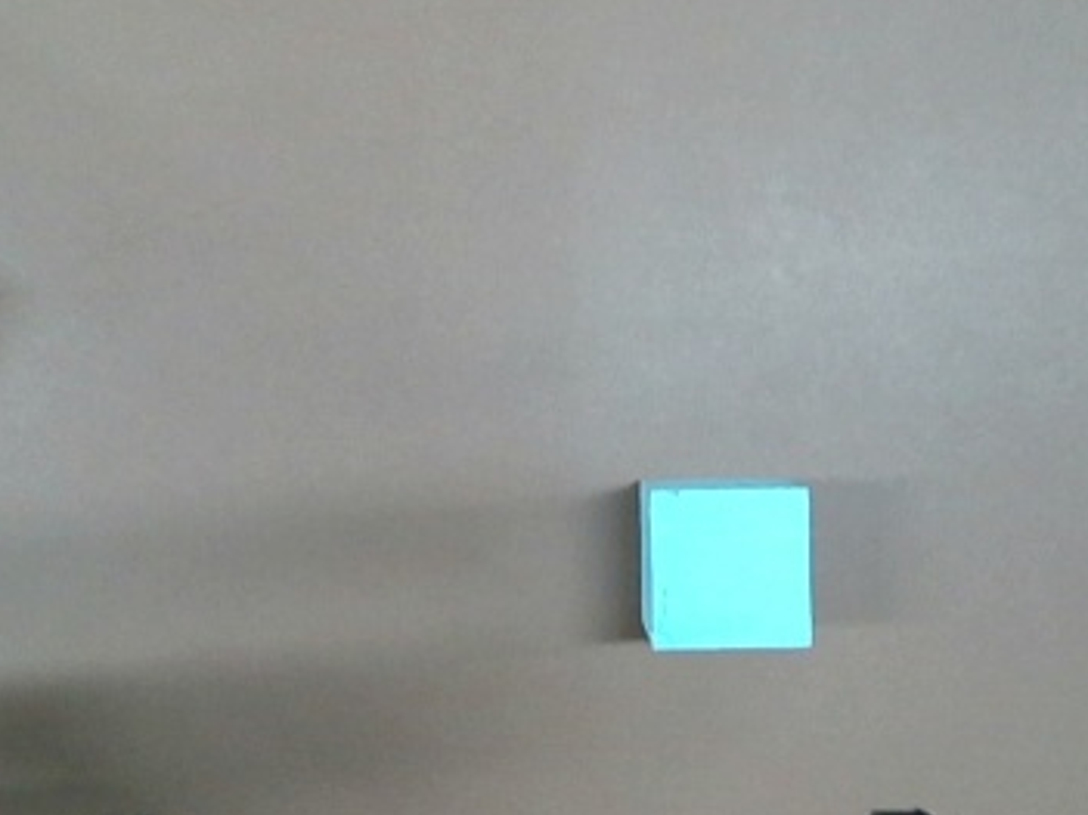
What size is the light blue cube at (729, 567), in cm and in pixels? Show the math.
True span ≈ 6.1 cm
Endpoints: (643, 567), (810, 567)
Apparent span = 810 − 643 = 167 px
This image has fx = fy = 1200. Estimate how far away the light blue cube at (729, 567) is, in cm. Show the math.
Distance = focal length × true span ÷ apparent span = 1200 × 6.1 ÷ 167 = 43.8 cm
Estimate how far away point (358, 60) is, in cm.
50.0
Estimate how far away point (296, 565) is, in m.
0.499
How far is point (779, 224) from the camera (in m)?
0.500
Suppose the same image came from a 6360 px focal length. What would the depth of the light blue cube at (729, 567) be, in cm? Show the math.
Distance = focal length × true span ÷ apparent span = 6360 × 6.1 ÷ 167 = 232.3 cm
